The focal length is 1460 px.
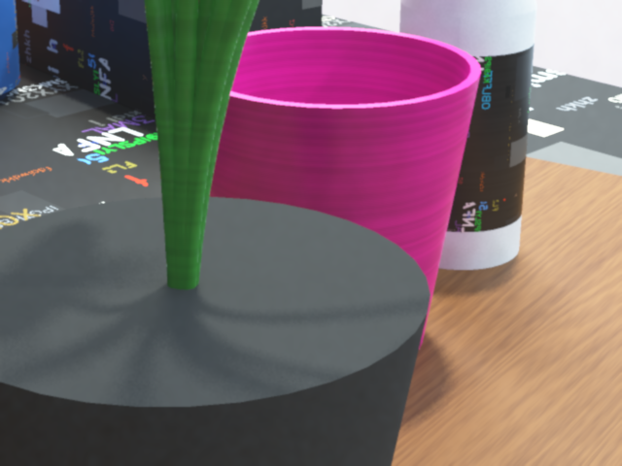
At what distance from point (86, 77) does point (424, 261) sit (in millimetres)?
340

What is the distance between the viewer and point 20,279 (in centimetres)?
29.9

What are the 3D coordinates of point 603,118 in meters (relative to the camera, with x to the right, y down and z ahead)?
(0.143, -0.056, 0.715)

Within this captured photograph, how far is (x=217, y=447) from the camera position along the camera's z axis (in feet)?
0.84

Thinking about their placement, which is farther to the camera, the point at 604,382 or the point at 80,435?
the point at 604,382

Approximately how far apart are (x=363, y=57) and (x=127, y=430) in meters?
0.26

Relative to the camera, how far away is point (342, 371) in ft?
0.86

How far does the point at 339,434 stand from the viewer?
0.27m

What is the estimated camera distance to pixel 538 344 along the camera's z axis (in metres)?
0.48

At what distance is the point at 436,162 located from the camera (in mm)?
432

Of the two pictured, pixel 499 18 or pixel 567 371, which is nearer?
pixel 567 371

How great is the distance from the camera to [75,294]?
11.51 inches

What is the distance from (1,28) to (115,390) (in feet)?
1.59

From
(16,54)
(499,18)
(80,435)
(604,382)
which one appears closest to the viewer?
(80,435)

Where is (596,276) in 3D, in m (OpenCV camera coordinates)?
(0.104, 0.016, 0.533)

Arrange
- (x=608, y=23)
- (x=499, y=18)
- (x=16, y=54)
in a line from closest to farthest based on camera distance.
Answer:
(x=499, y=18) → (x=16, y=54) → (x=608, y=23)

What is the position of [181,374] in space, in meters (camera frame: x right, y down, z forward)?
(-0.023, 0.025, 0.262)

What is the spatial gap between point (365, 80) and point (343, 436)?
9.45 inches

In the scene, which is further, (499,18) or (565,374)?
(499,18)

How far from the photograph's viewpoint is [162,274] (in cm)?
30.2

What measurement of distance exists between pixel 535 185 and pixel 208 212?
30.9 centimetres

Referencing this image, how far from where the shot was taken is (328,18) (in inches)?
35.24

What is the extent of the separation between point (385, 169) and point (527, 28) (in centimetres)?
11.9
